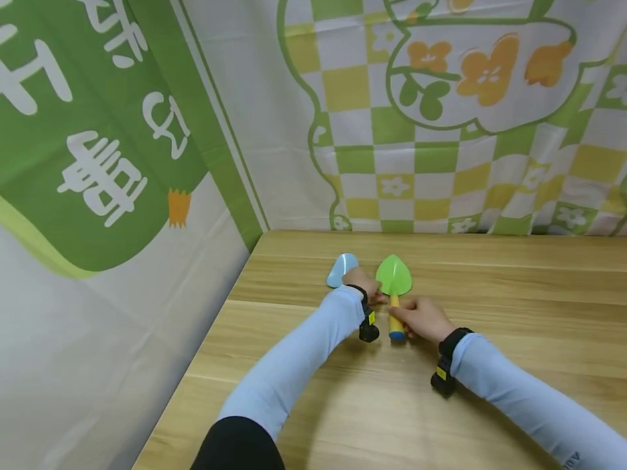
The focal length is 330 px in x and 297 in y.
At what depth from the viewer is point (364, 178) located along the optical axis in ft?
2.137

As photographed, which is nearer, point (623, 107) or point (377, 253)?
point (623, 107)

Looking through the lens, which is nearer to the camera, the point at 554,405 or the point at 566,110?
the point at 554,405

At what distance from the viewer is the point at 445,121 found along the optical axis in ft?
1.699

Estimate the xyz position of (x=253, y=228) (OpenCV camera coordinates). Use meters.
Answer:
(-0.147, -0.018, 0.817)

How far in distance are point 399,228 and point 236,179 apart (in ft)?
1.274

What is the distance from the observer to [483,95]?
18.75 inches

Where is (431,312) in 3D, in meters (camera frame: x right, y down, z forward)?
(0.180, 0.131, 0.494)

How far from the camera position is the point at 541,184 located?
1.945 ft

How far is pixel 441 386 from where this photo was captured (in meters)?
0.469

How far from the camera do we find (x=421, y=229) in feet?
2.450

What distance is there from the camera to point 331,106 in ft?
1.947

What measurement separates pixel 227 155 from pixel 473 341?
0.581 m

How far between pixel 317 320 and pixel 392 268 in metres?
0.250

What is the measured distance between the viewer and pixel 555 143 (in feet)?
1.721

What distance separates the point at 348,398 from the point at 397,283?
0.798 feet

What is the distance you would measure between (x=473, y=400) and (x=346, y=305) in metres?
0.232

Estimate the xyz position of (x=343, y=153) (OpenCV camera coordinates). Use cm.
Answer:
(5.7, -17.0, 61.6)

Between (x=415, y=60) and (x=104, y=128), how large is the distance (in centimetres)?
45.0

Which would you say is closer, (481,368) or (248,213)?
(481,368)

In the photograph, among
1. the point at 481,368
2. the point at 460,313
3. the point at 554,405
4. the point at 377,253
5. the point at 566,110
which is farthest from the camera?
the point at 377,253

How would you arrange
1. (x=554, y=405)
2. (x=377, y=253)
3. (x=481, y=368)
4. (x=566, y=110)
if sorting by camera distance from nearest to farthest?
(x=554, y=405) < (x=481, y=368) < (x=566, y=110) < (x=377, y=253)

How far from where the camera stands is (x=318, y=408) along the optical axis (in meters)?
0.499
